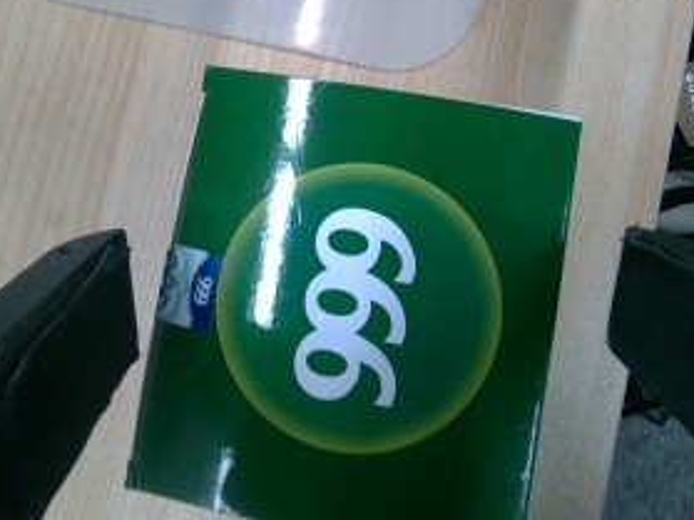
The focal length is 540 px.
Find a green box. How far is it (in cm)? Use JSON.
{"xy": [349, 354], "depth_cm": 10.3}
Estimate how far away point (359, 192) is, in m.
0.11
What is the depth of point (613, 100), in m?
0.18
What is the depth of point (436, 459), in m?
0.10
